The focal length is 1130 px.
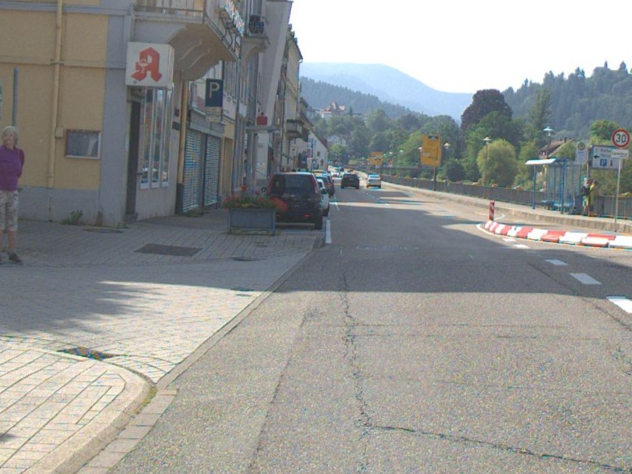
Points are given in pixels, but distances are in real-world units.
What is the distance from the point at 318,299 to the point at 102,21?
11.2 meters

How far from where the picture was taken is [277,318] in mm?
11494

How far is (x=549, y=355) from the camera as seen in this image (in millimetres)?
9310

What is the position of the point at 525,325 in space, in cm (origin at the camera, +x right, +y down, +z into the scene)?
(201, 82, 1089)

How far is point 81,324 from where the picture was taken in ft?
34.9

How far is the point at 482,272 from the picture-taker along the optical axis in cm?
1614

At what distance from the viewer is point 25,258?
1612 cm

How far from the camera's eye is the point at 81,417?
6890mm

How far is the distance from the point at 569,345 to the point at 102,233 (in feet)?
41.3

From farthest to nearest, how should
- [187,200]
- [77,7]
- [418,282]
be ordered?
1. [187,200]
2. [77,7]
3. [418,282]

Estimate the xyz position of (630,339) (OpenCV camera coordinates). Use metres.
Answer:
(2.81, 0.87, 10.07)

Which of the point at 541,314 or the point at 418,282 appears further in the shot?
the point at 418,282

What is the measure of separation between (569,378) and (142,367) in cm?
322

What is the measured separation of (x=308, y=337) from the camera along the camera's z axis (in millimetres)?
10096

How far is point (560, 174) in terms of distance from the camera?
58.2 metres

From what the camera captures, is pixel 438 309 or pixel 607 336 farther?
pixel 438 309

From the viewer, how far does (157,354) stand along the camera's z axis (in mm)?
9353

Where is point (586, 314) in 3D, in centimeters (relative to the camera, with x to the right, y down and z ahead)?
(279, 76, 1163)

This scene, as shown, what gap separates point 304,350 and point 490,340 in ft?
5.54

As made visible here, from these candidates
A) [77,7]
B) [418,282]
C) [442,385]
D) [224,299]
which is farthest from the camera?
[77,7]

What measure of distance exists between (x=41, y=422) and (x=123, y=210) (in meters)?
16.0

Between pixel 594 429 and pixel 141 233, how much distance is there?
1548cm

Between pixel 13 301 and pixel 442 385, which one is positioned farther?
pixel 13 301
